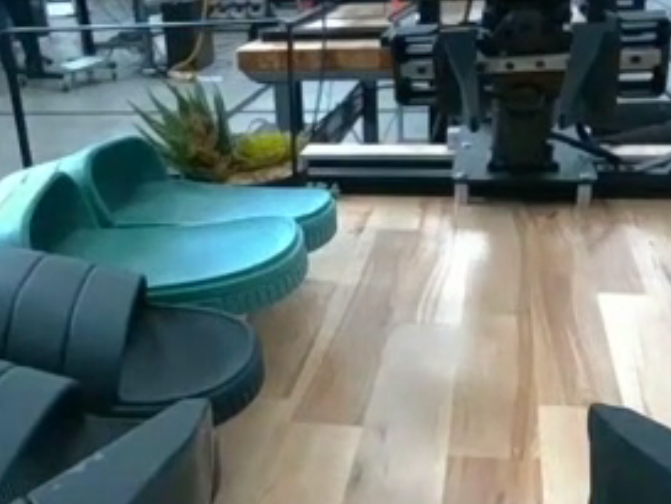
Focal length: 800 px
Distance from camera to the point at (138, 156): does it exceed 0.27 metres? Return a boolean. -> true
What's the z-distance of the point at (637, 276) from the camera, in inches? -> Close to 22.2 inches.
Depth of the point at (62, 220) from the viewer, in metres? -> 0.463 metres or so.
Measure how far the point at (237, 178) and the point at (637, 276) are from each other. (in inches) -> Best guess: 12.1 inches.
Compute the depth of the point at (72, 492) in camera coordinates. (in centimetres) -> Roughly 7.5 centimetres.
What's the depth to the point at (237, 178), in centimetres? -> 63.1 centimetres.
